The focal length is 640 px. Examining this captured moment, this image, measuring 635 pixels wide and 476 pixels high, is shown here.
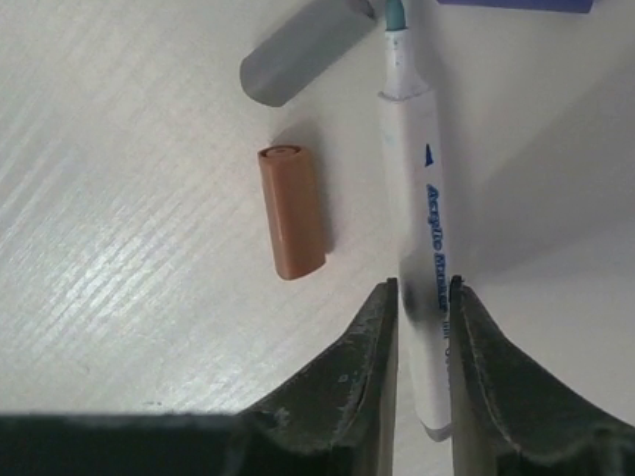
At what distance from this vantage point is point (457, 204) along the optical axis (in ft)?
0.474

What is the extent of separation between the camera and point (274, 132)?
0.151 metres

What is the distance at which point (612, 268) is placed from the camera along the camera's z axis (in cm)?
13.9

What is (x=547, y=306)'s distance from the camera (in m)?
0.149

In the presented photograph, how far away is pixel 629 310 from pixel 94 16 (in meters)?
0.142

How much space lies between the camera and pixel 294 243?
155mm

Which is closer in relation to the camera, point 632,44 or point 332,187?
point 632,44

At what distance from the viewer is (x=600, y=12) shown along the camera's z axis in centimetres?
11.6

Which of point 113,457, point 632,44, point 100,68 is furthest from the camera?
point 100,68

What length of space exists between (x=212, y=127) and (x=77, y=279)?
0.221 feet

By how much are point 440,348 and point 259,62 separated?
8.0 cm

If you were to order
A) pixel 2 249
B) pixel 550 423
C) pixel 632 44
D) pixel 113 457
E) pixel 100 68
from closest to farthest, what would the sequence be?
pixel 113 457, pixel 550 423, pixel 632 44, pixel 100 68, pixel 2 249

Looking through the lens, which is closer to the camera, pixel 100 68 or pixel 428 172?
pixel 428 172

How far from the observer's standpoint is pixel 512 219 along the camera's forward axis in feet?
0.465

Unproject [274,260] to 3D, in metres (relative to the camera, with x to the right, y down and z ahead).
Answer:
(-0.010, 0.006, 0.162)

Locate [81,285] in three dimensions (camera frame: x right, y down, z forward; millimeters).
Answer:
(-65, 13, 192)

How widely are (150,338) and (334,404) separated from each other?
4.91 inches

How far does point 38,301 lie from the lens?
201 mm

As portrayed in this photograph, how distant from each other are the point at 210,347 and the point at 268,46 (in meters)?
0.090

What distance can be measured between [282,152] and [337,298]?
0.138ft

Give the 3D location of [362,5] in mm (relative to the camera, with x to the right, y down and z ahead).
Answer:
(9, -48, 129)

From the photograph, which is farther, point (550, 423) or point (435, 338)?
point (435, 338)

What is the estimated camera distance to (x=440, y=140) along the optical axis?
139mm
